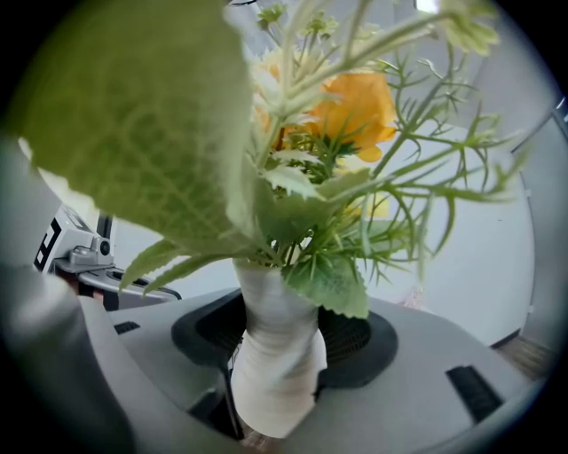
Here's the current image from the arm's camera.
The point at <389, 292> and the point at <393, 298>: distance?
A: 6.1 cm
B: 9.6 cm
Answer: A
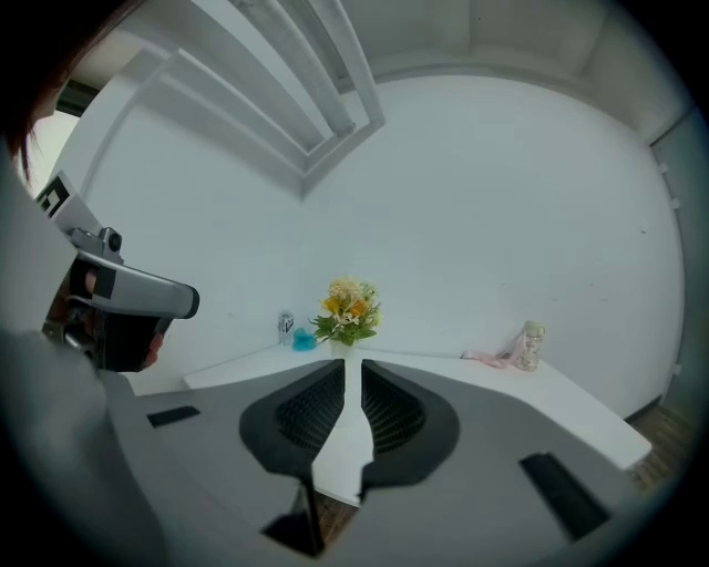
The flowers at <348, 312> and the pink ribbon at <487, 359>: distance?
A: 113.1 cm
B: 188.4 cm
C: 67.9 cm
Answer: C
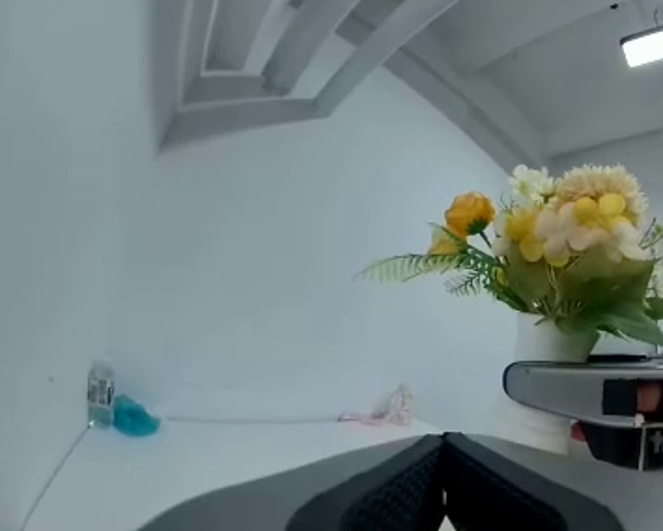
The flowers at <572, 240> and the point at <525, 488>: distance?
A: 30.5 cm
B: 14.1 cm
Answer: B
